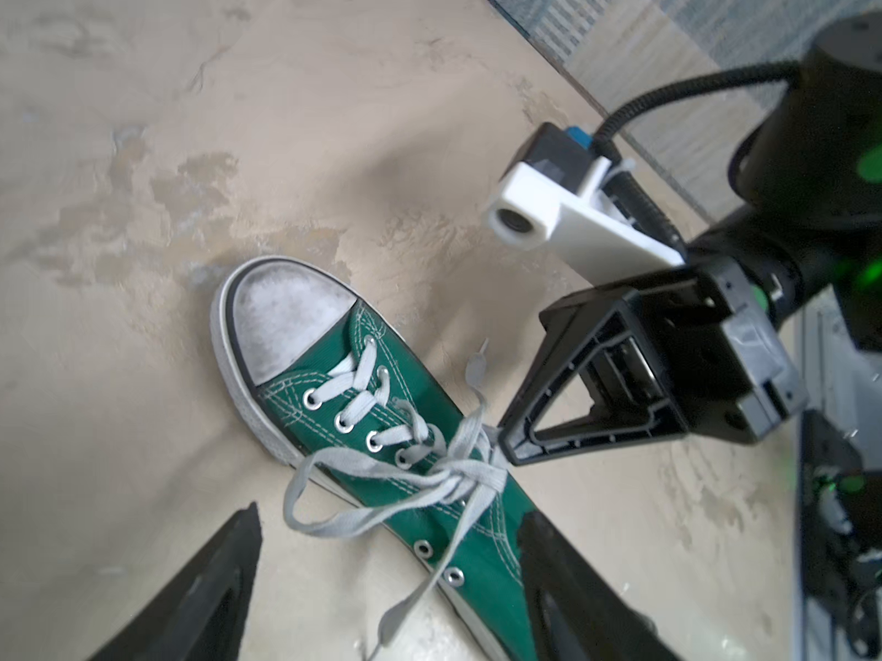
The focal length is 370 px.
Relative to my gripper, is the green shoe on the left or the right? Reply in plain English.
Easy: left.
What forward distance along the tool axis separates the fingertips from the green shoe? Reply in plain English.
80 millimeters forward.
